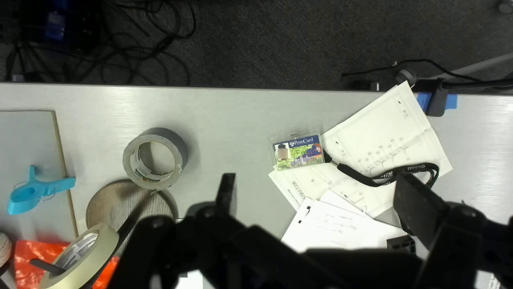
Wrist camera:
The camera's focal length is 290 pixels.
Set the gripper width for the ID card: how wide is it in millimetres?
55
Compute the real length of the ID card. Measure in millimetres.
88
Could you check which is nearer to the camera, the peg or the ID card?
peg
